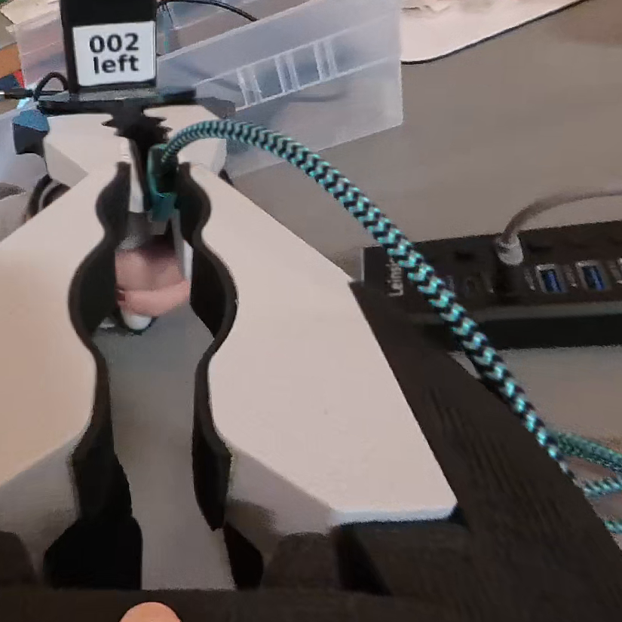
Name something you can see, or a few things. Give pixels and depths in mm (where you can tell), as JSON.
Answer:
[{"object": "clear bin", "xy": [286, 6]}, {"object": "black hub", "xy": [607, 280], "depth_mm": 261}]

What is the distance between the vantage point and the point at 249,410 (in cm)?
7.8

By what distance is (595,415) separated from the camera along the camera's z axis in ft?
0.829

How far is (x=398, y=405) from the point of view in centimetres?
8.3

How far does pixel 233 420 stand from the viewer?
7.6 cm

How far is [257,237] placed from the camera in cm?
10.6

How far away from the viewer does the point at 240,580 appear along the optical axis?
22.8 cm
